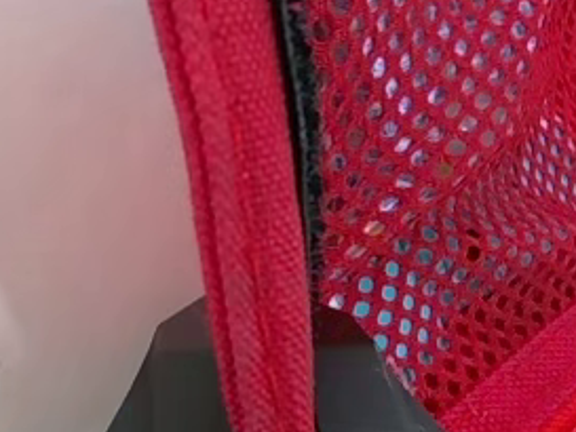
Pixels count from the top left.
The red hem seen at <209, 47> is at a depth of 2.4 inches.
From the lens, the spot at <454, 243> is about 4.7 inches away.
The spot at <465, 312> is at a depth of 4.6 inches.
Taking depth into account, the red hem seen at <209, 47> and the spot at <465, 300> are 2.7 inches apart.
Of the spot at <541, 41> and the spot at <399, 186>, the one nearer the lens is the spot at <399, 186>.
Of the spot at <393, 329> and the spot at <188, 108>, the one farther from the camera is the spot at <393, 329>.
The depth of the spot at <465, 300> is 4.7 inches.
